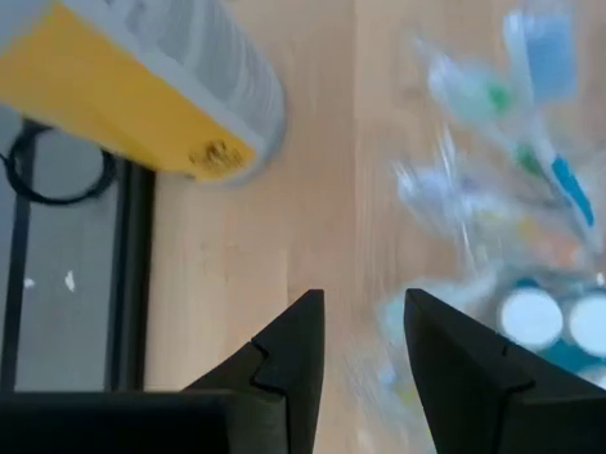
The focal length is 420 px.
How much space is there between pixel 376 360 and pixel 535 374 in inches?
8.48

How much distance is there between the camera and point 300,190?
0.295m

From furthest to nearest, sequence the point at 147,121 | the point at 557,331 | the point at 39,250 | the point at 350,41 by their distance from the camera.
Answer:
the point at 39,250 > the point at 350,41 > the point at 147,121 > the point at 557,331

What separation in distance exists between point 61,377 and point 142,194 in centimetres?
131.1

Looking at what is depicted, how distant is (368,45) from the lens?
0.962 ft

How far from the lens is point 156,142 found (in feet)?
0.731

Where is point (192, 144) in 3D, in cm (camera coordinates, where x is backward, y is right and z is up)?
(-23.7, -6.2, 4.6)

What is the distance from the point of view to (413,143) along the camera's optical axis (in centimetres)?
27.5

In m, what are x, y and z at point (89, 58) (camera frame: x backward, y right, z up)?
(-0.154, -0.077, 0.061)

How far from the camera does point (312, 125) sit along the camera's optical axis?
11.75 inches

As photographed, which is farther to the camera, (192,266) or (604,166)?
(192,266)

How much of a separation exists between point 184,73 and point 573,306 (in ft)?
0.629

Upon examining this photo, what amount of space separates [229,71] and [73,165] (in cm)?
140.2

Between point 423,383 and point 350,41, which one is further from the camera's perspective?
point 350,41

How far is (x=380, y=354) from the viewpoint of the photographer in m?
0.266

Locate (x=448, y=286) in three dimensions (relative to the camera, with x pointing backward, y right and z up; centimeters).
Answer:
(-25.8, 9.2, -3.7)

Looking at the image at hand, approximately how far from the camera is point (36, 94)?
6.42 inches

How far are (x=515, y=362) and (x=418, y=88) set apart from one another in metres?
0.247

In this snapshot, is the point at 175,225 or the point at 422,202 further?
the point at 175,225

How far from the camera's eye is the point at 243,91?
240mm

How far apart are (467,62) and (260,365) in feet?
0.885

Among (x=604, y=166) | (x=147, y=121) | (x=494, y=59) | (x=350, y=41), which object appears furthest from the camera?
(x=350, y=41)

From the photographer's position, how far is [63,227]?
1408 mm
